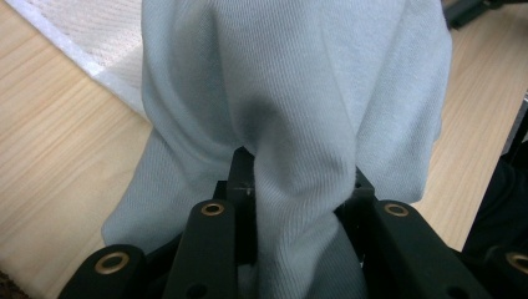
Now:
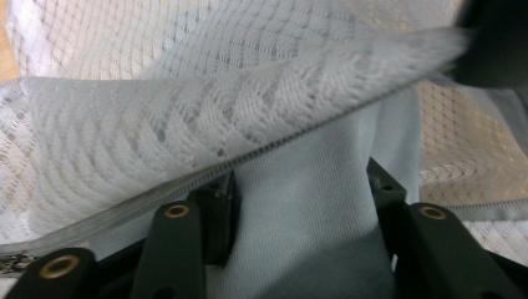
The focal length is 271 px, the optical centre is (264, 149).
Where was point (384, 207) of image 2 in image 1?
on the gripper
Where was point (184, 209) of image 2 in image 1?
on the gripper
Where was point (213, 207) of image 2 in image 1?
on the gripper
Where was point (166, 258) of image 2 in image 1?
on the gripper
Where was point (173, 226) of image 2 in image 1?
on the gripper
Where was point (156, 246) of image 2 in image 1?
on the gripper
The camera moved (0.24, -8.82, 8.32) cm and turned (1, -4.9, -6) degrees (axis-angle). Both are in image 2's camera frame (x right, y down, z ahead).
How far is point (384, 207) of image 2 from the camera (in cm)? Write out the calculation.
In image 1: it moves with the camera, so can't triangulate
Depth ~ 7.2 cm
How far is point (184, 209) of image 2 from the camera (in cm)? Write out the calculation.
In image 1: it moves with the camera, so can't triangulate
Depth ~ 6.8 cm
